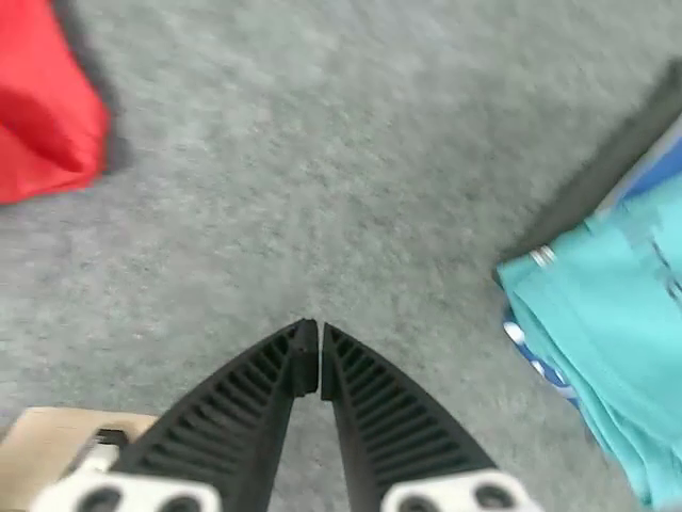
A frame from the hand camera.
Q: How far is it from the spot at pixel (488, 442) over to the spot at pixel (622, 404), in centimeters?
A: 9 centimeters
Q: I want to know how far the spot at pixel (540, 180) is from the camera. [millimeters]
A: 278 millimeters
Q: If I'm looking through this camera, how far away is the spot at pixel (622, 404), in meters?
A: 0.23 meters
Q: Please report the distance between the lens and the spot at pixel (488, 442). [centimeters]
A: 29 centimeters
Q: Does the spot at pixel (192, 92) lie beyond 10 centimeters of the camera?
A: yes
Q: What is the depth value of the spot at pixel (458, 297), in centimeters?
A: 28 centimeters
